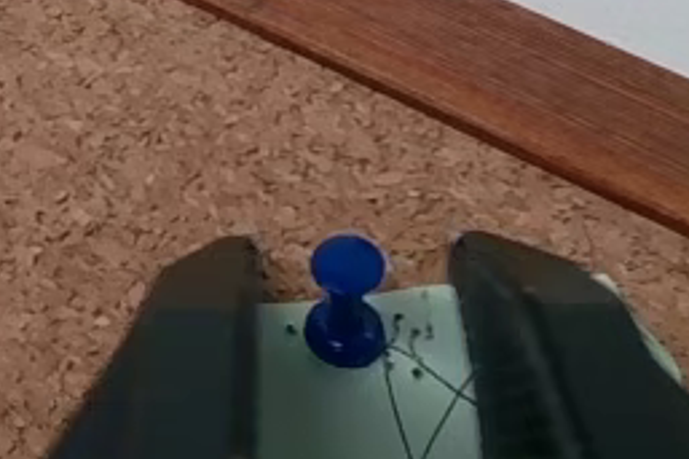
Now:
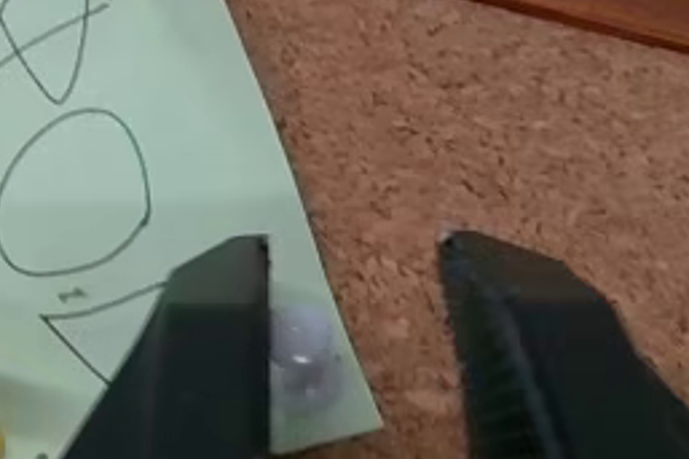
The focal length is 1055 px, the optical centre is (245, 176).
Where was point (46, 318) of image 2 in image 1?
out of view
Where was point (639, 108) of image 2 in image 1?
out of view
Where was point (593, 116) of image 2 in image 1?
out of view
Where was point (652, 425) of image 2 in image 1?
on the gripper
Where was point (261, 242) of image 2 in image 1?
on the gripper
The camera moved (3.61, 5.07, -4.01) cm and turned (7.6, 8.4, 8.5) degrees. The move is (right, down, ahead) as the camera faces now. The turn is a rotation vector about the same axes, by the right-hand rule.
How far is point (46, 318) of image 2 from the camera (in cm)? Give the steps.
Match in image 1: out of view, so can't triangulate
Depth ≈ 11.2 cm
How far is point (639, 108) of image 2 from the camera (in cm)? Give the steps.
Match in image 1: out of view, so can't triangulate
Depth ≈ 13.7 cm
